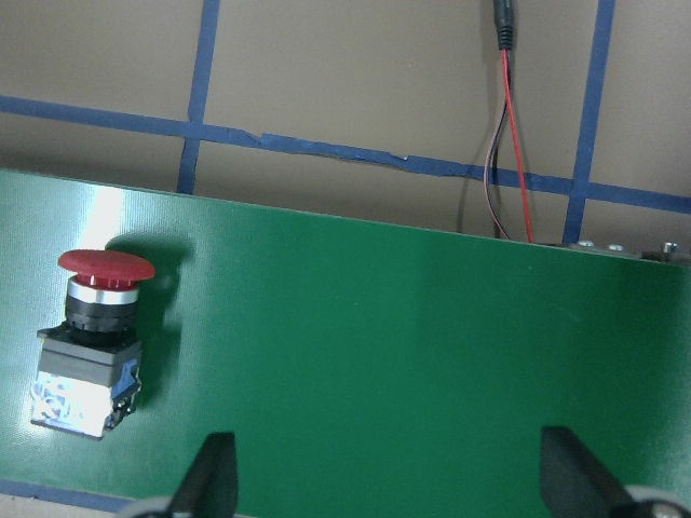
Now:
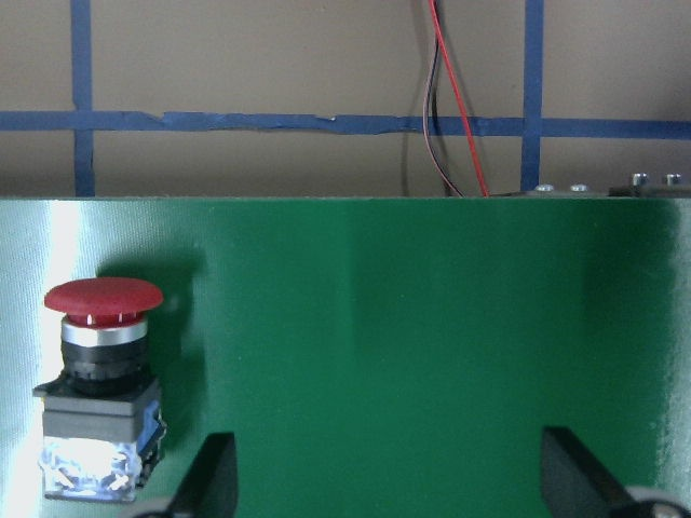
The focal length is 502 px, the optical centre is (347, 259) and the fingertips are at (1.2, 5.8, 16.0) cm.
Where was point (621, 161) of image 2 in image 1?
[656, 229]
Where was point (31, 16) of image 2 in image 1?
[165, 39]
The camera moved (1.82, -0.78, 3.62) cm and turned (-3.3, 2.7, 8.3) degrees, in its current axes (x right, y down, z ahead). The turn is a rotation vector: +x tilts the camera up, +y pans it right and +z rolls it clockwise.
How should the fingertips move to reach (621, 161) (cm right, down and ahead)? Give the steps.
Match in image 1: (656, 229)
Lens distortion: small
Corrected for the turn = (656, 229) rotated by (3.3, -2.7, -8.3) degrees = (617, 159)
Parallax in x = 617 - 621 = -4 px, too small to triangulate
Estimated depth: about 27.4 cm
Right of the camera = (x - centre x) * depth / focal length = (621 - 347) * 27.4 / 502 = 15.0 cm
Down from the camera = (y - centre y) * depth / focal length = (161 - 259) * 27.4 / 502 = -5.3 cm
From the fingertips = (right, down, depth) - fingertips = (15.0, -5.3, 27.4) - (1.2, 5.8, 16.0) = (13.8, -11.1, 11.4) cm
Would closing now pinch that exact spot? no
